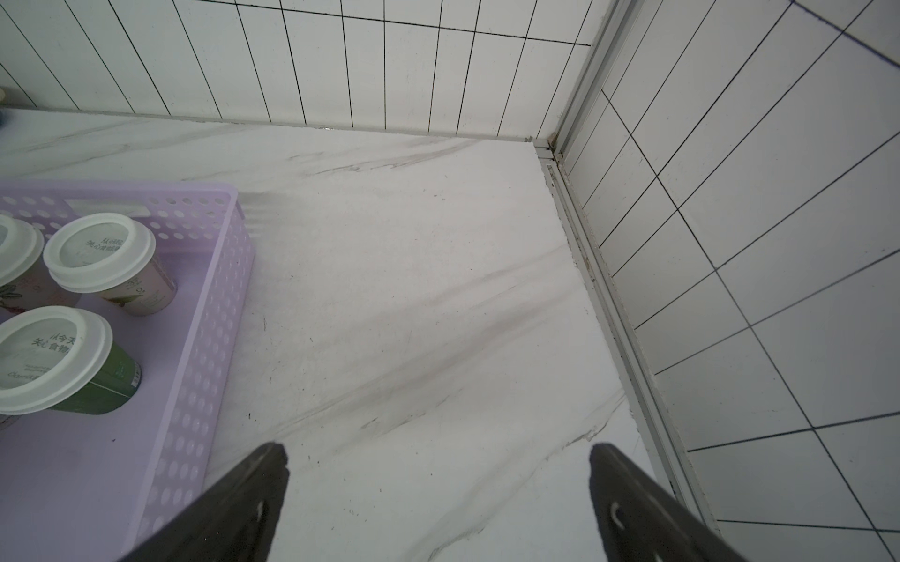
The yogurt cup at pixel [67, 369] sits 0.282 m from the gripper's fingertips.
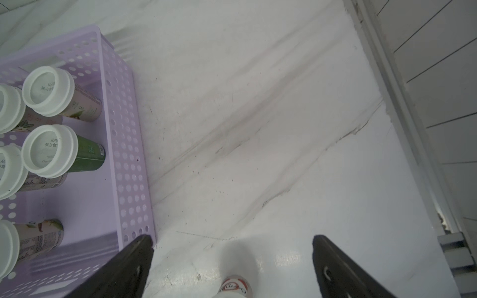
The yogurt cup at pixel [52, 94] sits 0.316 m from the gripper's fingertips.
